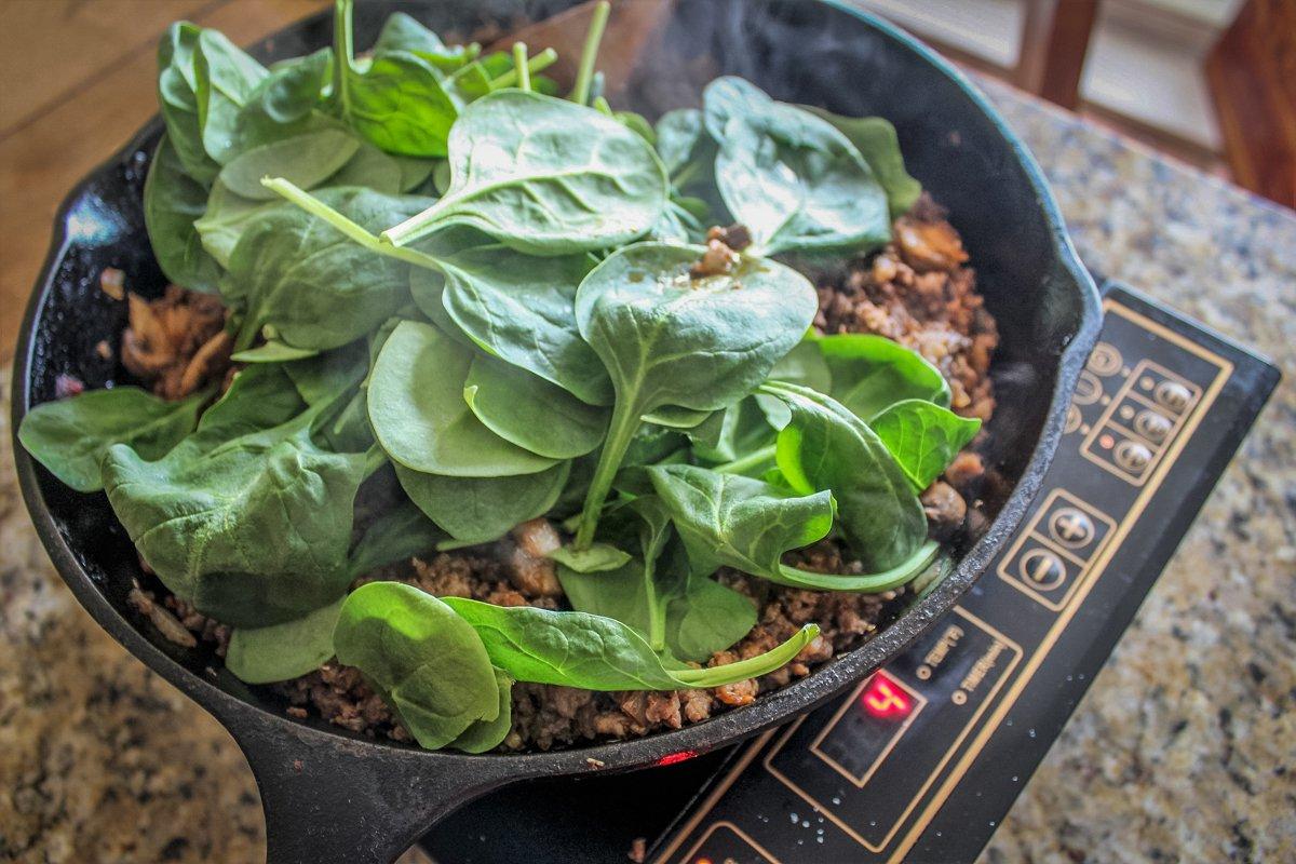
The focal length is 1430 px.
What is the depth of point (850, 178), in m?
0.447
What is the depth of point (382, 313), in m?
0.392
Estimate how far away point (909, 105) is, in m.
0.476
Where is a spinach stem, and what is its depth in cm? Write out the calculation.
Location: (348, 225)
Endpoints: (261, 179), (441, 270)
Size in pixels = √((441 − 261)² + (270 − 179)²) = 202 px
Real size ≈ 5.3 cm
Depth = focal length × real size / size in pixels = 1430 × 5.3 / 202 = 37.5 cm
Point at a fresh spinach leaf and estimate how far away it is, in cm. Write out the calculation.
Location: (597, 651)
Endpoints: (445, 603), (786, 662)
Size in pixels = √((786 − 445)² + (662 − 603)²) = 346 px
Real size ≈ 8.3 cm
Depth = focal length × real size / size in pixels = 1430 × 8.3 / 346 = 34.3 cm
